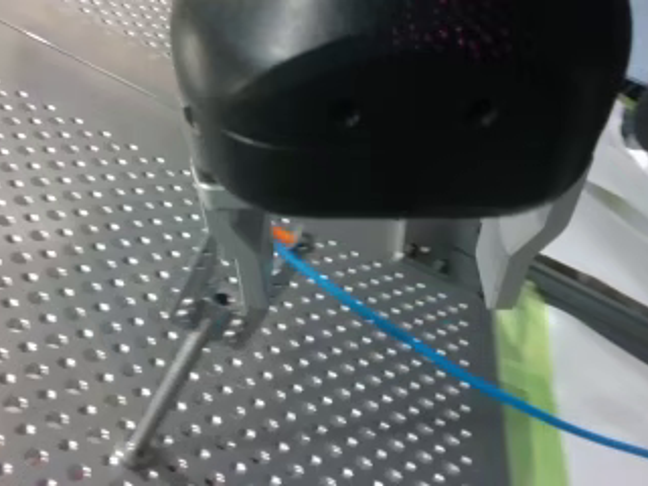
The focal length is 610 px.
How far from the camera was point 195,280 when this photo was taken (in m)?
0.21

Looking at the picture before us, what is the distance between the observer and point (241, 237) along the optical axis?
16.2cm

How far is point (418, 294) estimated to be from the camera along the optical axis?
474mm

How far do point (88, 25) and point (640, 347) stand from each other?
1.862 ft

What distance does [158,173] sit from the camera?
43.7 centimetres

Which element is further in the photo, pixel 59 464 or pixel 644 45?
pixel 644 45

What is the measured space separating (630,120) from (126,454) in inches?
42.01

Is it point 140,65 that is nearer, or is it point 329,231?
point 329,231

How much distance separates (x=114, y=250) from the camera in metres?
0.37

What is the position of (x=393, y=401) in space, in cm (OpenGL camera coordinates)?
(4.5, -10.1, -38.9)

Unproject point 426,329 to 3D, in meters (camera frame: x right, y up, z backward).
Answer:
(0.075, -0.063, -0.450)

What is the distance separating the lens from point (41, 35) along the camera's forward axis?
0.48 m

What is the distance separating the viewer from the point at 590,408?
47.6cm

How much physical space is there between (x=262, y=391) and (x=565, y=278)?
38.3cm

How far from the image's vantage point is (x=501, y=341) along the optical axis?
482 mm

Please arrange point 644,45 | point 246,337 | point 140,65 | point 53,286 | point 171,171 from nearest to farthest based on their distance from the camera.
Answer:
point 246,337, point 53,286, point 171,171, point 140,65, point 644,45

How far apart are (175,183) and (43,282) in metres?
0.13

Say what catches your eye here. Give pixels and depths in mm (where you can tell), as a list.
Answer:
- clip [284, 235]
- post [165, 389]: 258 mm
